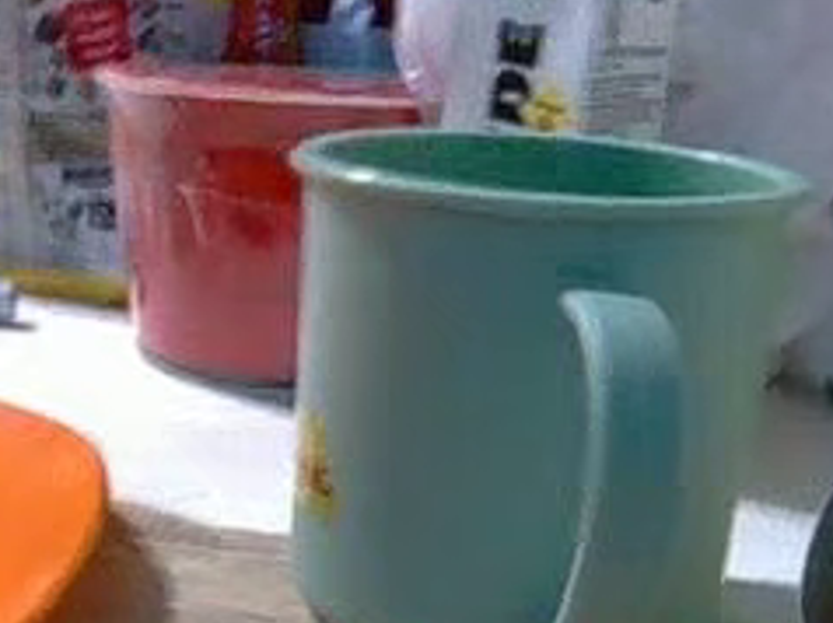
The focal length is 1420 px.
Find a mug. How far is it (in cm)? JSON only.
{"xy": [509, 414], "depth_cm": 21.0}
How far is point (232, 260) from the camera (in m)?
0.387
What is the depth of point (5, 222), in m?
0.509
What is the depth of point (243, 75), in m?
0.401
